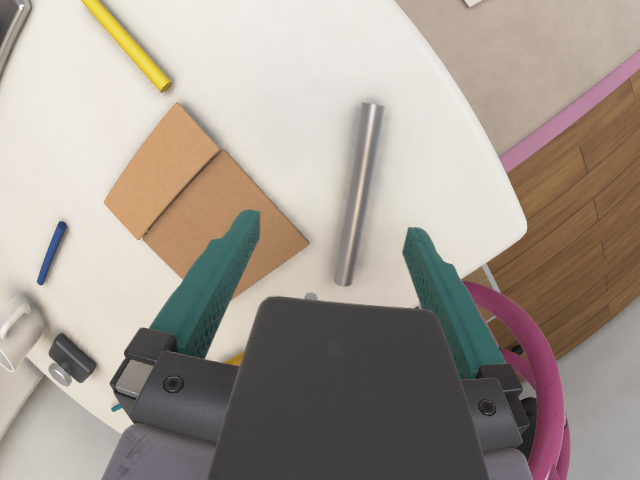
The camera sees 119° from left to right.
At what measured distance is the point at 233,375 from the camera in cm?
5.8

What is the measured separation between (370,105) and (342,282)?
5.32 inches

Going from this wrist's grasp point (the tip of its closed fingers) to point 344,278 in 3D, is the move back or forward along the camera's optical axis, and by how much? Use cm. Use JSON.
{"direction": "forward", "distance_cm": 7.2}

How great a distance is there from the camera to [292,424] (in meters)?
0.030

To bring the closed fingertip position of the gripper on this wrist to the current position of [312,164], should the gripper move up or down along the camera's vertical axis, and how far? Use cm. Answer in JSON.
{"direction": "up", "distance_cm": 5.0}

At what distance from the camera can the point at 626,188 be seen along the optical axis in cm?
88.8

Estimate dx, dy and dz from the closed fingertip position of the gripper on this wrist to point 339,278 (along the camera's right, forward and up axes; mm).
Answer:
(8, 73, -35)

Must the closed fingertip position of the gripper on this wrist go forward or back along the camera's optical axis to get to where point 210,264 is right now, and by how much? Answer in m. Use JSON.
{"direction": "back", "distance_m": 0.057}

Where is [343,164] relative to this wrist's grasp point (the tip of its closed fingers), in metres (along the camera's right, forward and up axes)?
(0.010, 0.046, 0.050)

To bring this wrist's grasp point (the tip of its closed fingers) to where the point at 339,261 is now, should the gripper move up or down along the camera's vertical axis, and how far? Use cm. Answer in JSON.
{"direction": "down", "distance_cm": 2.1}

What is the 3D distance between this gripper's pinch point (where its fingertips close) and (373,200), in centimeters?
7.1

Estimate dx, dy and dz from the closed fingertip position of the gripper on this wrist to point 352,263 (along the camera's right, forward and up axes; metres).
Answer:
(0.018, 0.066, -0.022)

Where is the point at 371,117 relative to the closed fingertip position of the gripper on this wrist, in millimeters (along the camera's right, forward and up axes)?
(26, 15, 74)

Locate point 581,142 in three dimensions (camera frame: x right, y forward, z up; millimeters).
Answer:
(1007, 838, 375)

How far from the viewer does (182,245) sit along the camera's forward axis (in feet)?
0.811

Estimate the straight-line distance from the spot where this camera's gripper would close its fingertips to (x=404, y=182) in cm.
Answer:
8.3

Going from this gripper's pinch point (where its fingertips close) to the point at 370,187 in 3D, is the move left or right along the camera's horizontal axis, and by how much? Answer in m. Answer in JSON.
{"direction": "right", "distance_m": 0.028}

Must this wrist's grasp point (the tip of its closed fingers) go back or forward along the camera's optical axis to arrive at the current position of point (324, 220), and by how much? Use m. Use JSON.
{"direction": "forward", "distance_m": 0.067}
